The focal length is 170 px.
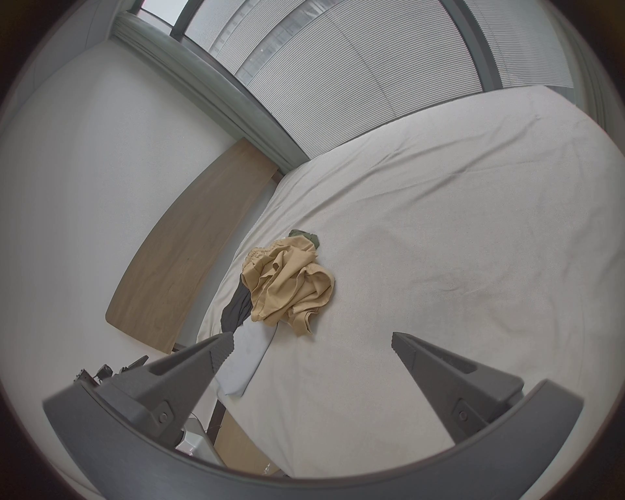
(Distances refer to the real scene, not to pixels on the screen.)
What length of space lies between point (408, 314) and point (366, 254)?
176mm

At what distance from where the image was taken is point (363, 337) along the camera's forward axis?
0.292m

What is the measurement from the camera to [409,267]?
0.310 metres

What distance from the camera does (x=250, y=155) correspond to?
3.797ft

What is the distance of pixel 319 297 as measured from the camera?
0.393 meters

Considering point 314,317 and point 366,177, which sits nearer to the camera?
point 314,317

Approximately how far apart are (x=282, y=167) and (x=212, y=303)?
1133 mm

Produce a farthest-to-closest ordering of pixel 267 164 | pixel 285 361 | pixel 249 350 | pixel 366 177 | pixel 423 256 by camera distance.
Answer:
pixel 267 164 → pixel 366 177 → pixel 249 350 → pixel 285 361 → pixel 423 256

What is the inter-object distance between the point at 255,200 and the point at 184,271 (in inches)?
27.21

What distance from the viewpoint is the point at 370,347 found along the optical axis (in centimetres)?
27.2

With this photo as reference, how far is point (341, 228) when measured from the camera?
510 millimetres

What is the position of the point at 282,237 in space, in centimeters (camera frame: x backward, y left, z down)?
(-70.2, 12.7, -5.8)

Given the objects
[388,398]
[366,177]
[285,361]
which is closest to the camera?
[388,398]

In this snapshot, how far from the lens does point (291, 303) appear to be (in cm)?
38.7

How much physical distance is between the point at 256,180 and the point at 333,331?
3.885 feet

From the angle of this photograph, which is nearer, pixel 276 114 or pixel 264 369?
pixel 264 369

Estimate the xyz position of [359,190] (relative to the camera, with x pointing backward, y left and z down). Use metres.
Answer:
(-0.560, -0.167, -0.212)

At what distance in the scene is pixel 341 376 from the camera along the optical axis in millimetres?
270

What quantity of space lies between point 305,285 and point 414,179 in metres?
0.424

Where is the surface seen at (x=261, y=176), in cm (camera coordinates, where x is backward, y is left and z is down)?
(-121.1, 38.8, -57.3)

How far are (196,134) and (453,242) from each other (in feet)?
5.033

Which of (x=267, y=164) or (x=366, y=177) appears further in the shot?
(x=267, y=164)

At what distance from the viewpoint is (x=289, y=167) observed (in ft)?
4.234
